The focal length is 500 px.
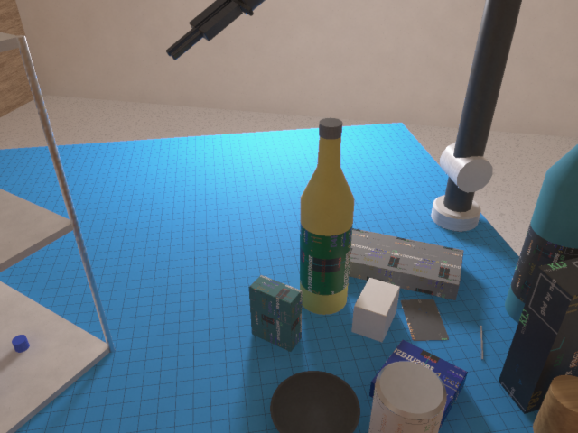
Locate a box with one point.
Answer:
(275, 312)

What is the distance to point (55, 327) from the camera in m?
0.738

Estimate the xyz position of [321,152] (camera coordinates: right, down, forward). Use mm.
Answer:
(43, -84, 648)

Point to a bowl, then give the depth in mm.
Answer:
[314, 404], 631 mm

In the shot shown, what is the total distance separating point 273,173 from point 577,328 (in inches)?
28.92

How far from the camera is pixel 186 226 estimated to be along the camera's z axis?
97.2cm

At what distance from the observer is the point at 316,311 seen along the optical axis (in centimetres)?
76.9

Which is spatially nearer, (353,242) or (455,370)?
(455,370)

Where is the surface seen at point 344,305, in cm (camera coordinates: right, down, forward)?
(8.7, 14.0, 78.4)

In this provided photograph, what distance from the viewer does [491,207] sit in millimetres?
2325

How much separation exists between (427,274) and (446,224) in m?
0.189

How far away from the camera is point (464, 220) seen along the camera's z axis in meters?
0.935

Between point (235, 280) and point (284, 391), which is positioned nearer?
point (284, 391)

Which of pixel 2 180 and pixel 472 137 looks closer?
pixel 472 137

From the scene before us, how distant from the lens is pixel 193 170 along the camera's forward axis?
117.0 centimetres

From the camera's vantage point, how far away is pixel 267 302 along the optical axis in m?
0.680

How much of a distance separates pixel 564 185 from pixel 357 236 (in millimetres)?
352

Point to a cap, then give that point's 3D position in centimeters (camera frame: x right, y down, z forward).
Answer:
(20, 343), at (-37.3, 17.6, 69.0)

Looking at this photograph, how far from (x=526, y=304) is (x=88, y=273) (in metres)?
0.535

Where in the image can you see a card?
[424, 320]

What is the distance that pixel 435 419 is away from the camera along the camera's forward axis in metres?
0.507
